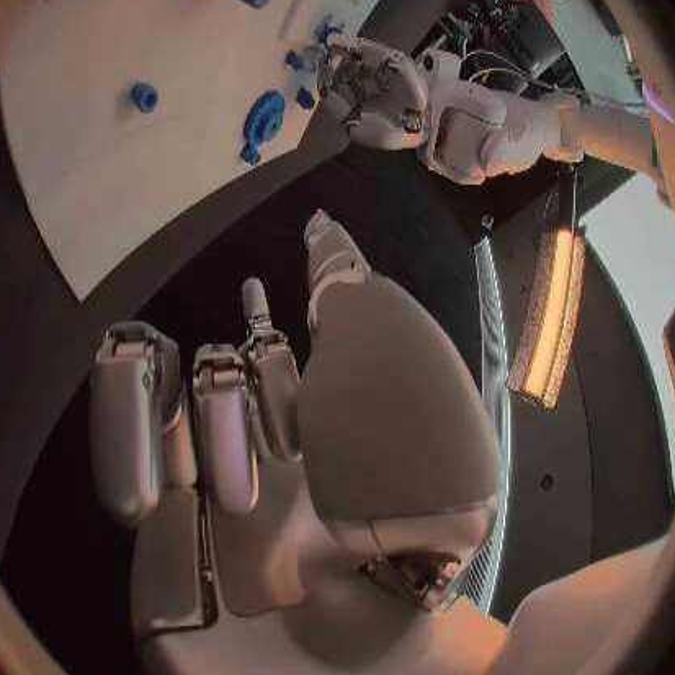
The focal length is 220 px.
Query: Which is nearer to us in this shot, pixel [273, 97] or pixel [149, 167]? Answer in JSON.
Result: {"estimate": "pixel [149, 167]"}
Query: What's the range from the camera to pixel [247, 116]? Report lengths in cm. Answer in JSON.
Result: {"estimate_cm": 18.0}
Query: Checking: how far is pixel [201, 156] from my camera right now? Report lengths in cm. Answer in JSON.
Result: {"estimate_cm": 16.4}
Query: Pixel [195, 195] — depth? Report lengths in cm. Answer in JSON.
Result: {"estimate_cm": 19.7}
